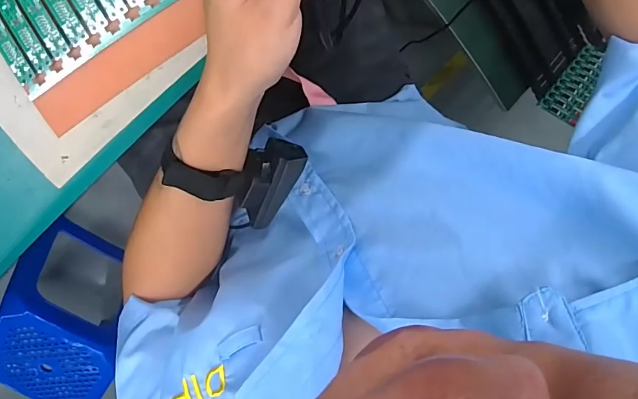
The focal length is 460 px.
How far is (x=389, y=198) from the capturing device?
1.111 ft

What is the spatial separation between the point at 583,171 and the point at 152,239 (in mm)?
310

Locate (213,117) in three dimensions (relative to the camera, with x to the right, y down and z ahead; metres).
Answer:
(-0.066, -0.051, 0.279)

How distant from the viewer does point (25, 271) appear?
725 millimetres

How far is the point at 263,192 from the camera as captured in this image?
1.120ft

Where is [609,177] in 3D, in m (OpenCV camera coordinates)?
(0.168, -0.003, 0.224)

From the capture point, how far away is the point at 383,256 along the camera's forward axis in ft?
1.000

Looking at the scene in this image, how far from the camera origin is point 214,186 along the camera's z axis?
32.1 cm

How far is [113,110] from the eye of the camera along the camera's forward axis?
30.1 centimetres

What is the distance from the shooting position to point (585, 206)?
0.757 feet

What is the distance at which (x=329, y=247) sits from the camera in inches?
13.65

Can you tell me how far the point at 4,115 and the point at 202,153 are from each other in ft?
0.528

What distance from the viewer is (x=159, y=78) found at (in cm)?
30.2

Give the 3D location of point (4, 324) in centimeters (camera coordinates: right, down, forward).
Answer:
(-56.4, 26.8, 68.1)
